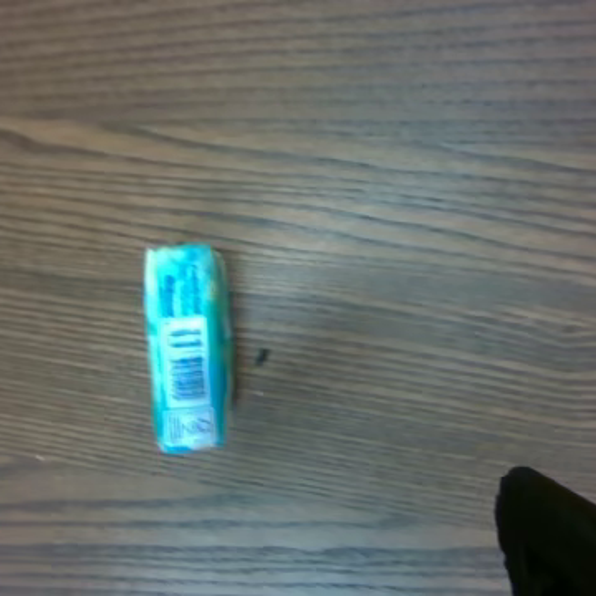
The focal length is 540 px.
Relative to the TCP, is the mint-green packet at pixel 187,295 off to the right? No
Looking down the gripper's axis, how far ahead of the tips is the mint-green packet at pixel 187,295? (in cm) 10.3
